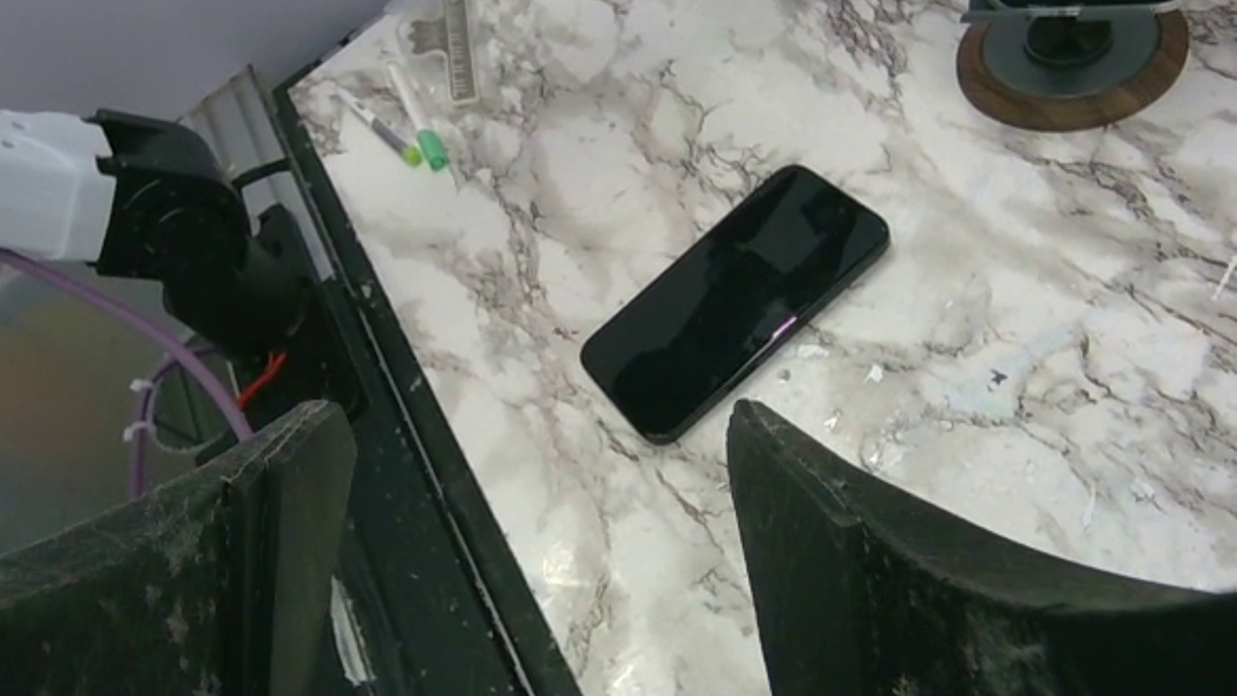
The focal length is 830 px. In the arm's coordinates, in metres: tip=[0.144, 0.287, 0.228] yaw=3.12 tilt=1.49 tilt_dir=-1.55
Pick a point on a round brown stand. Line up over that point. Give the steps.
Round brown stand: pixel (1056, 75)
Where the gripper would land: (773, 664)
Error right in the image ≈ 0.168 m
Error up in the image ≈ 0.234 m
Image right, in the arm's axes = (cos(yaw), sin(yaw)) = (cos(3.12), sin(3.12)) = (-1.000, 0.022)
Image up, in the arm's axes = (-sin(yaw), cos(yaw)) = (-0.022, -1.000)
Move = error right × image right + error up × image up = 0.168 × (-1.000, 0.022) + 0.234 × (-0.022, -1.000) = (-0.173, -0.230) m
Target = tip + move = (0.144, 0.287) + (-0.173, -0.230) = (-0.029, 0.057) m
Distance to move = √((-0.173)² + (-0.230)²) = 0.288 m
Lined up before the move (within 0.02 m)? 0.288 ≥ 0.02, so no
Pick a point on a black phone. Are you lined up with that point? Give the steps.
Black phone: pixel (774, 263)
Where the gripper would land: (773, 664)
Error right in the image ≈ 0.028 m
Error up in the image ≈ 0.172 m
Image right, in the arm's axes = (cos(yaw), sin(yaw)) = (cos(3.12), sin(3.12)) = (-1.000, 0.022)
Image up, in the arm's axes = (-sin(yaw), cos(yaw)) = (-0.022, -1.000)
Move = error right × image right + error up × image up = 0.028 × (-1.000, 0.022) + 0.172 × (-0.022, -1.000) = (-0.032, -0.171) m
Target = tip + move = (0.144, 0.287) + (-0.032, -0.171) = (0.112, 0.116) m
Distance to move = √((-0.032)² + (-0.171)²) = 0.174 m
Lined up (within 0.02 m)? 0.174 ≥ 0.02, so no
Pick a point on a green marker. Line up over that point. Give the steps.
Green marker: pixel (426, 136)
Where the gripper would land: (773, 664)
Error right in the image ≈ -0.172 m
Error up in the image ≈ 0.334 m
Image right, in the arm's axes = (cos(yaw), sin(yaw)) = (cos(3.12), sin(3.12)) = (-1.000, 0.022)
Image up, in the arm's axes = (-sin(yaw), cos(yaw)) = (-0.022, -1.000)
Move = error right × image right + error up × image up = -0.172 × (-1.000, 0.022) + 0.334 × (-0.022, -1.000) = (0.165, -0.338) m
Target = tip + move = (0.144, 0.287) + (0.165, -0.338) = (0.309, -0.051) m
Distance to move = √(0.165² + (-0.338)²) = 0.376 m
Lined up before the move (within 0.02 m)? 0.376 ≥ 0.02, so no
